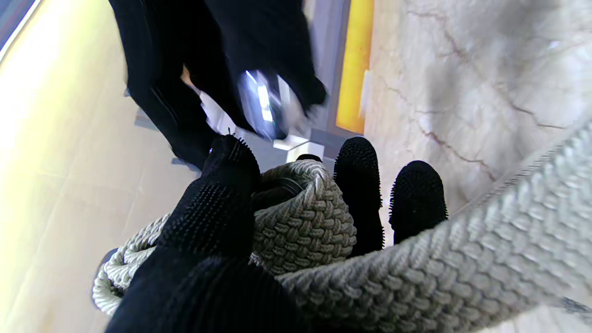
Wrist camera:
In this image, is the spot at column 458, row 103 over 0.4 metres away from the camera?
No.
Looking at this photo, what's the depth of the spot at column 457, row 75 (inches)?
11
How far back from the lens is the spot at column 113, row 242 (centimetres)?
37
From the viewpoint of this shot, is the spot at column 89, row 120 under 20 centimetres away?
No.
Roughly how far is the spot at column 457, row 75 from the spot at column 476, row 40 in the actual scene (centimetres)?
3
